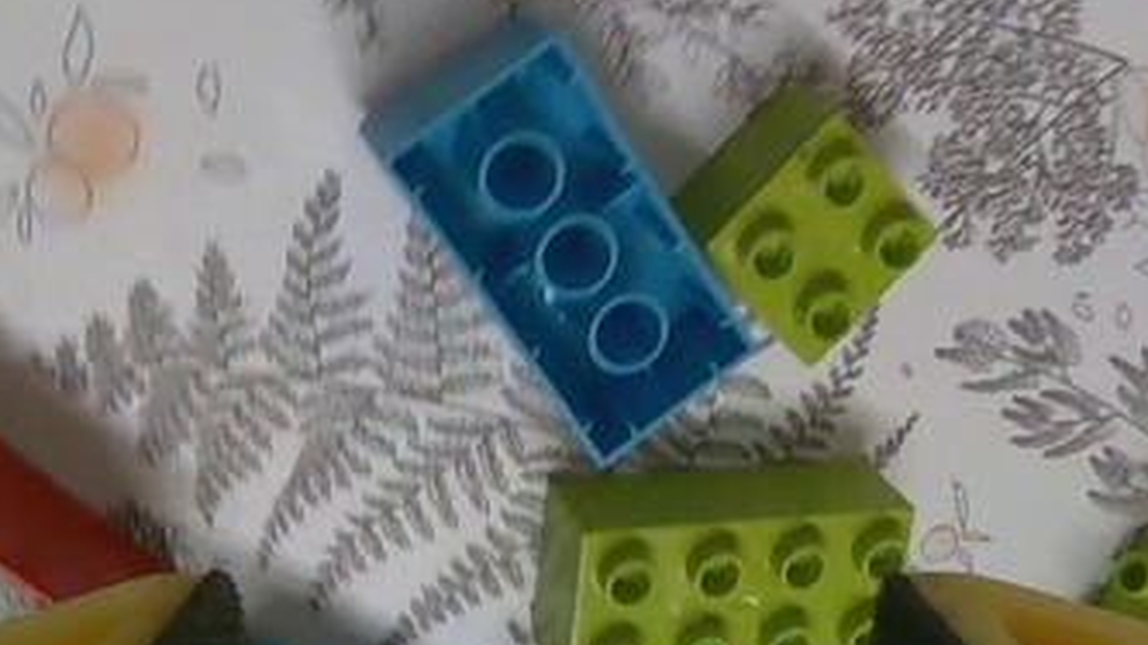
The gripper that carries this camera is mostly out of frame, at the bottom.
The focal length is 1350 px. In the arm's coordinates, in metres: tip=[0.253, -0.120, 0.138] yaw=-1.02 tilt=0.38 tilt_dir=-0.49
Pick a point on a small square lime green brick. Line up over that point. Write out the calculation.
Small square lime green brick: at (808, 219)
Spot straight below the gripper: (284, 173)
Error right in the picture ≈ 0.079 m
Error up in the picture ≈ -0.010 m
Picture right, in the arm's axes = (cos(yaw), sin(yaw)) = (cos(-1.02), sin(-1.02)) = (0.523, -0.852)
Picture up, in the arm's axes = (-sin(yaw), cos(yaw)) = (0.852, 0.523)
Move = error right · picture right + error up · picture up = 0.079 · (0.523, -0.852) + (-0.010) · (0.852, 0.523) = (0.033, -0.073) m
Goal = tip + move = (0.253, -0.120) + (0.033, -0.073) = (0.286, -0.193) m
Length of the move = √(0.033² + (-0.073)²) = 0.080 m
Lined up before the move (within 0.02 m)? 0.080 ≥ 0.02, so no
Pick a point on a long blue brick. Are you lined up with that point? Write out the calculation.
Long blue brick: at (563, 243)
Spot straight below the gripper: (284, 173)
Error right in the picture ≈ 0.039 m
Error up in the picture ≈ -0.010 m
Picture right, in the arm's axes = (cos(yaw), sin(yaw)) = (cos(-1.02), sin(-1.02)) = (0.523, -0.852)
Picture up, in the arm's axes = (-sin(yaw), cos(yaw)) = (0.852, 0.523)
Move = error right · picture right + error up · picture up = 0.039 · (0.523, -0.852) + (-0.010) · (0.852, 0.523) = (0.012, -0.038) m
Goal = tip + move = (0.253, -0.120) + (0.012, -0.038) = (0.265, -0.158) m
Length of the move = √(0.012² + (-0.038)²) = 0.040 m
Lined up (within 0.02 m)? 0.040 ≥ 0.02, so no
